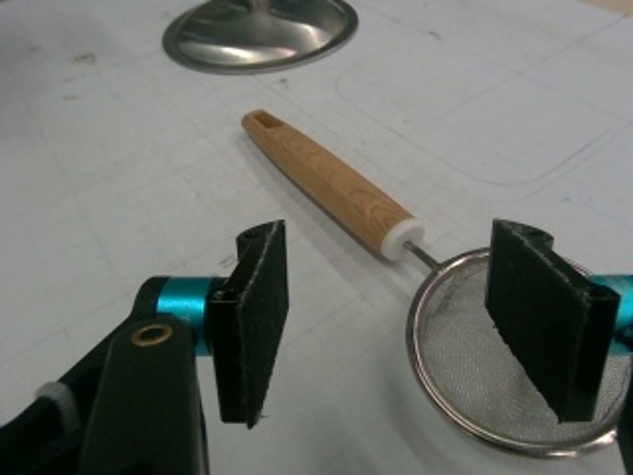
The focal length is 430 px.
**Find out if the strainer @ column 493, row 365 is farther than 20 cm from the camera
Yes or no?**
no

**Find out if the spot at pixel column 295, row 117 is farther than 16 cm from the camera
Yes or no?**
yes

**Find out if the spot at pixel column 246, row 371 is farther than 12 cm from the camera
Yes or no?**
no

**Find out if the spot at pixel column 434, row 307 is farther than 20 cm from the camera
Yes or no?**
no

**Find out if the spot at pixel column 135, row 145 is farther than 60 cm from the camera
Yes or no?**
no

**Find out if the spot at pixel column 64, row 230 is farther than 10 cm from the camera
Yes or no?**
yes

